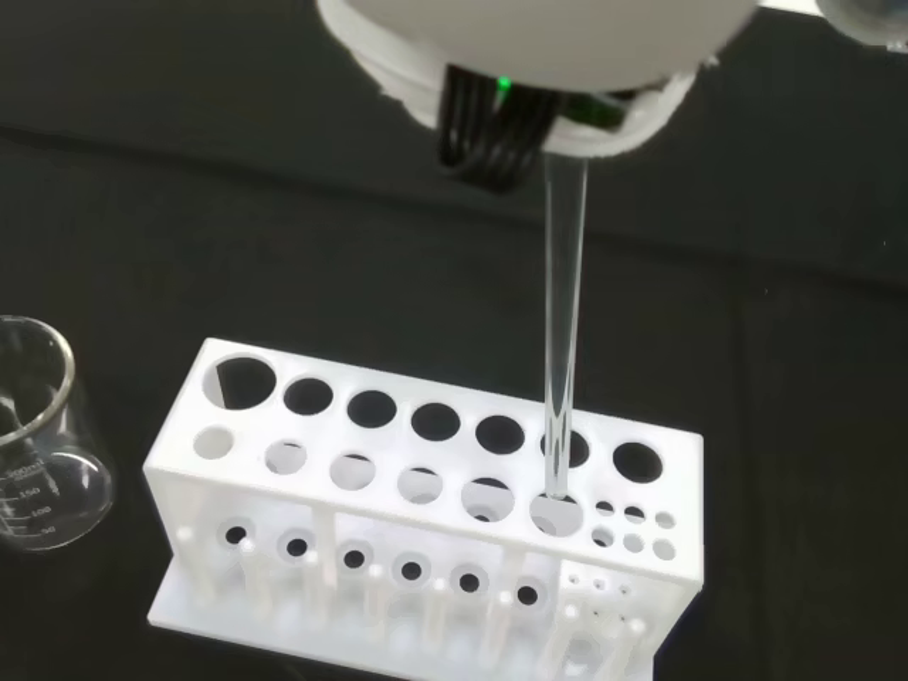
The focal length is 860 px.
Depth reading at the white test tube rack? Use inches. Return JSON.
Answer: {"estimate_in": 17.0}
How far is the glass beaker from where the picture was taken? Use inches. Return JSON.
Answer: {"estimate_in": 15.2}
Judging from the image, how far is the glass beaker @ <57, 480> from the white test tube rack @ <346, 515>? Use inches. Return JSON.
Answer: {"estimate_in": 5.2}
